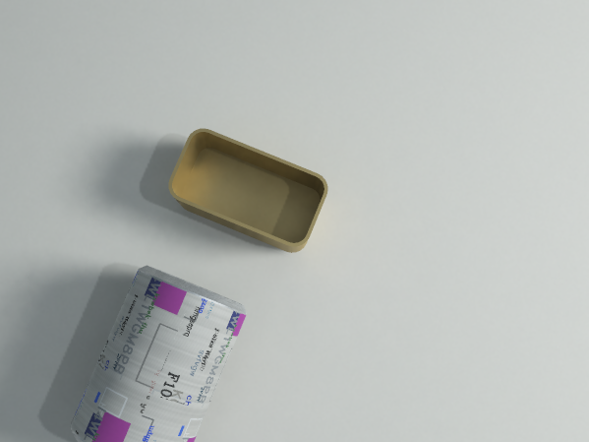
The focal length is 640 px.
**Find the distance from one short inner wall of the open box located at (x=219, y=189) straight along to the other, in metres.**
0.092m

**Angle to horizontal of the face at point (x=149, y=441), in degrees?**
24°

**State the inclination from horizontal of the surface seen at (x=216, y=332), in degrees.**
45°

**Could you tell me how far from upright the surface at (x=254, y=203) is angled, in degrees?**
90°

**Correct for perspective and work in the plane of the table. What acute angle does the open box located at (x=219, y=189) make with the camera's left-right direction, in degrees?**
22°

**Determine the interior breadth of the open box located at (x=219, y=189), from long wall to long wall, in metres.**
0.046m

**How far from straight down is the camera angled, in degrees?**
8°

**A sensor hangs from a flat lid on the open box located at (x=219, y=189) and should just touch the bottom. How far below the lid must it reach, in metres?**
0.040m

